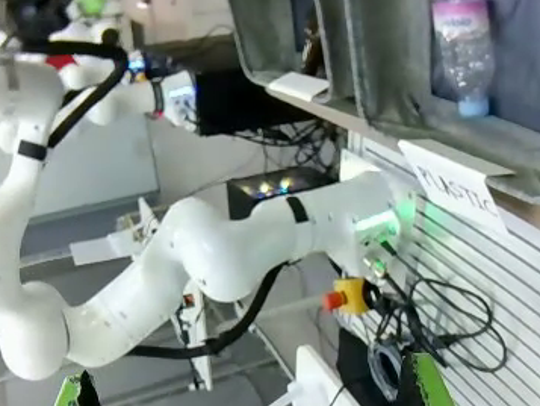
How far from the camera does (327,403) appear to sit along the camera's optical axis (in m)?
1.158

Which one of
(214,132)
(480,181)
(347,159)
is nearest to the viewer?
(480,181)

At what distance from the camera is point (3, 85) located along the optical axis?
70.0cm

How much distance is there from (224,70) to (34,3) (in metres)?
1.318

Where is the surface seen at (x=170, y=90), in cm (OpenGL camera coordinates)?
(-36.1, 41.6, -196.8)

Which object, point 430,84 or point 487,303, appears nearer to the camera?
point 430,84

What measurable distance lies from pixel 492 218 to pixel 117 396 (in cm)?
369.0

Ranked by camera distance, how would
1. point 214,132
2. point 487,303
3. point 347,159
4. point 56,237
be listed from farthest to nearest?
point 56,237 > point 214,132 > point 347,159 > point 487,303

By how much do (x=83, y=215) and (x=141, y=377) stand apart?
9.000 ft

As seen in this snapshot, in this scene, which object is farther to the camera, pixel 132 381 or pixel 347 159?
pixel 132 381

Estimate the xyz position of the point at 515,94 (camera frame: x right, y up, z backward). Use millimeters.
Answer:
(247, 111, -511)

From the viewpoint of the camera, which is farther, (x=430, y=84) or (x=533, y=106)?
(x=430, y=84)

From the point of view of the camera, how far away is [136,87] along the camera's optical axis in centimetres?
197.8

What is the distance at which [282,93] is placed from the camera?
2.647 feet

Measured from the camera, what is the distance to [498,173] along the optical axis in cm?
47.8

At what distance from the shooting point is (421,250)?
947 millimetres

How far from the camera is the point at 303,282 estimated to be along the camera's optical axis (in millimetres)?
3157

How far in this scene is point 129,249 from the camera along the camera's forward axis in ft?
9.784

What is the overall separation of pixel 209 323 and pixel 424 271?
1.643 meters

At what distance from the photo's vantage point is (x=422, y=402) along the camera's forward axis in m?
0.116

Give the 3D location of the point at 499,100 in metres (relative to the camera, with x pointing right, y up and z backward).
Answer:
(0.239, 0.108, -0.532)

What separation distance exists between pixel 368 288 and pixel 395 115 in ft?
1.779

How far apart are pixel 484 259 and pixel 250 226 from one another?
0.393 m
